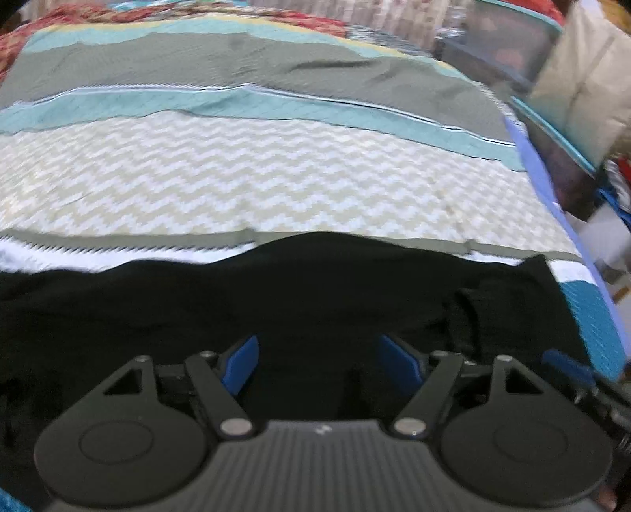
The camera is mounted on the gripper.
### What depth would a depth sensor at the camera report for the spot at (521,163)? (in millimeters) Leave out the unit.
557

### i need the depth for the striped quilt seen at (256,177)
(in millimeters) Leave out the unit.
309

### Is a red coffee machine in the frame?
No

